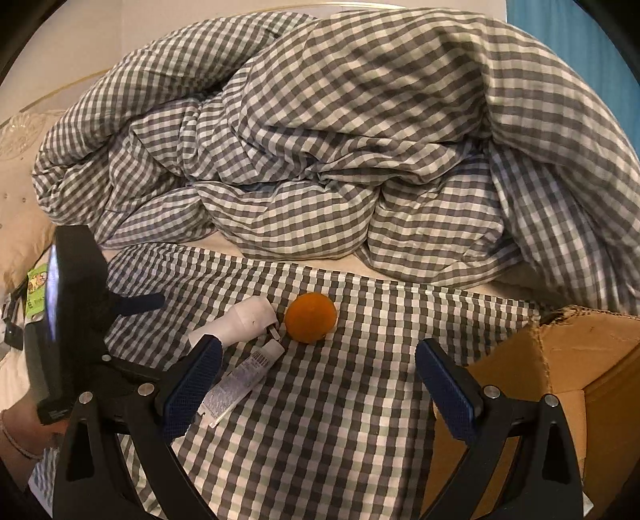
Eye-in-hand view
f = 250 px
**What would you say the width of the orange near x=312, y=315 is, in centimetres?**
5.6 centimetres

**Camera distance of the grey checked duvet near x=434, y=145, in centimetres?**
21.4 centimetres

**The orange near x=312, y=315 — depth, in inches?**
9.6 inches

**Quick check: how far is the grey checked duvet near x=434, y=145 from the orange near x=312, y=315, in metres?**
0.217 metres

